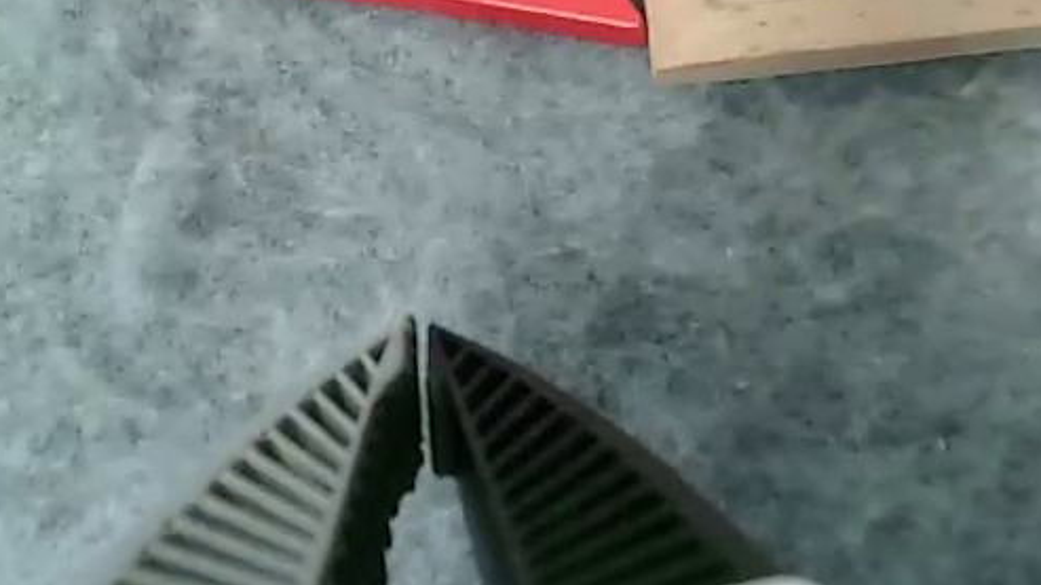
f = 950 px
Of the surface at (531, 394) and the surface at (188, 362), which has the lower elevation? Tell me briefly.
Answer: The surface at (188, 362) is lower.
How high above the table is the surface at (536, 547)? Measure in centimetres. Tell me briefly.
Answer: Its height is 5.6 cm.
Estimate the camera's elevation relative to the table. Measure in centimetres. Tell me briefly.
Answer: The camera is at 14.7 cm.
